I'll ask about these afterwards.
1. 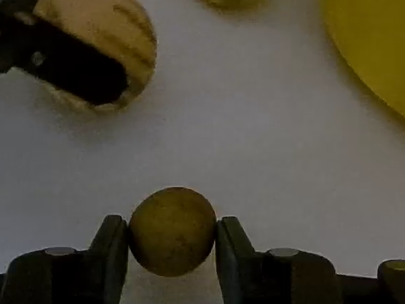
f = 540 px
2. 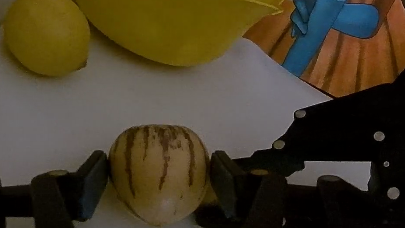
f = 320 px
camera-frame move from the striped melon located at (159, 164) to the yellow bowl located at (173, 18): 1.1 cm to the right, 8.3 cm up and 9.2 cm forward
